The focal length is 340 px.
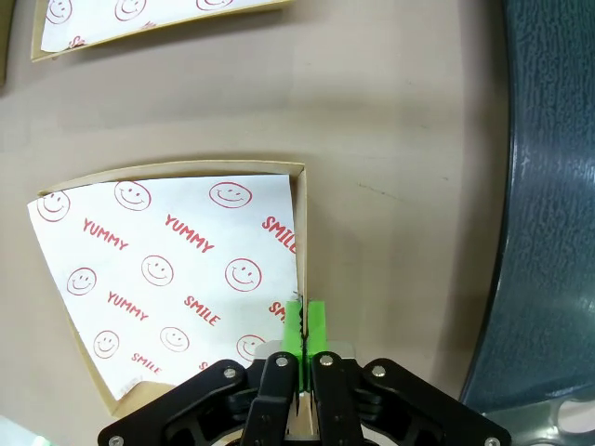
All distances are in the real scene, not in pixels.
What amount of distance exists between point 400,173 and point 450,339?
0.313 ft

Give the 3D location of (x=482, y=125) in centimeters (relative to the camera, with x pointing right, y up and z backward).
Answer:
(8.4, 4.8, -13.3)

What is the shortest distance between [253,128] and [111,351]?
14.4 cm

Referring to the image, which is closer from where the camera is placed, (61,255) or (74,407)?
(61,255)

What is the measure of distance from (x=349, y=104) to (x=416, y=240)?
2.71 inches

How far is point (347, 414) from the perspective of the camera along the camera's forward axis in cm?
7.8

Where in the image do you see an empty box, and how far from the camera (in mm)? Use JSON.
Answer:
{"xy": [187, 171], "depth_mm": 148}

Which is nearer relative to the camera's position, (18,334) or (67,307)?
(67,307)

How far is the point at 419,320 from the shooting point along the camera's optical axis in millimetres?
163

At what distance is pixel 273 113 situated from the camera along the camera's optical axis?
0.461 ft

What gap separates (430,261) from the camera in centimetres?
15.3

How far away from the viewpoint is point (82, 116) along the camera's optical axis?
146mm

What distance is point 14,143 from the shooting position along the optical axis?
0.153 metres

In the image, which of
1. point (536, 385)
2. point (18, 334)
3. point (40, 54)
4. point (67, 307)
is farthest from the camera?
point (18, 334)

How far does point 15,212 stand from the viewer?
16.6 cm

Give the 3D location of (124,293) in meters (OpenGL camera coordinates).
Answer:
(-0.090, -0.032, -0.157)

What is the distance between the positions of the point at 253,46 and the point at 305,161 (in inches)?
2.24

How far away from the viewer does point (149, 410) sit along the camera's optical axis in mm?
76
